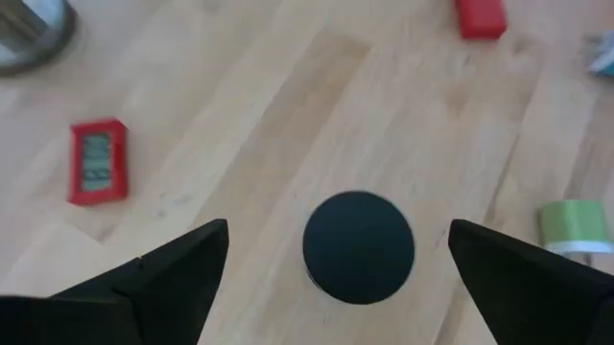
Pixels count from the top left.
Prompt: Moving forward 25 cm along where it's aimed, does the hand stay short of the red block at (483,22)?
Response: Nope.

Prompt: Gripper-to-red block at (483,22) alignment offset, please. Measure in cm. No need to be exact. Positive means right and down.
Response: 13, -9

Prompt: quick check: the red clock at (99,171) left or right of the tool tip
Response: left

